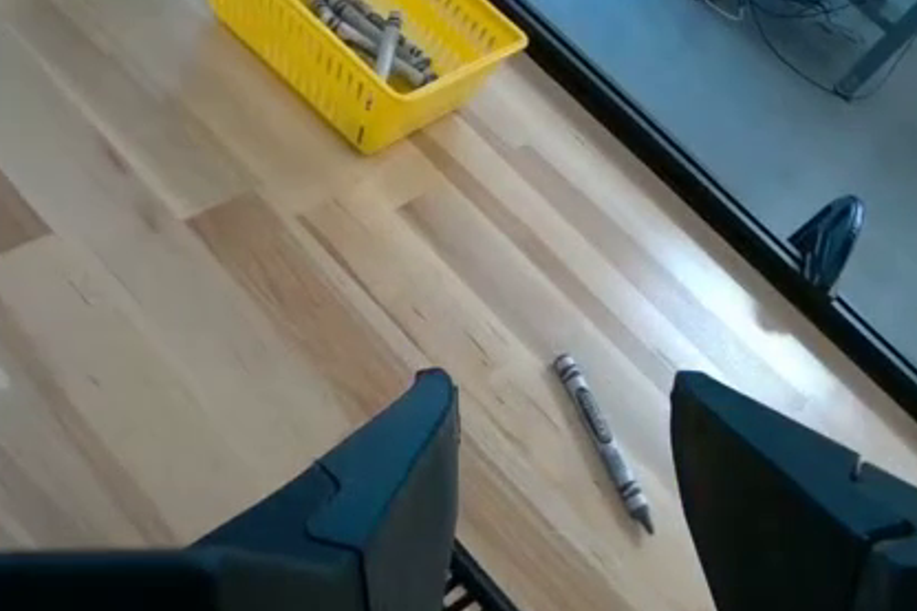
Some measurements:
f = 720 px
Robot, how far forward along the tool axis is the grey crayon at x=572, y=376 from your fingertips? Looks like 21.3 cm.
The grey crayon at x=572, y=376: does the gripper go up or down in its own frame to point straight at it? Move the gripper down.
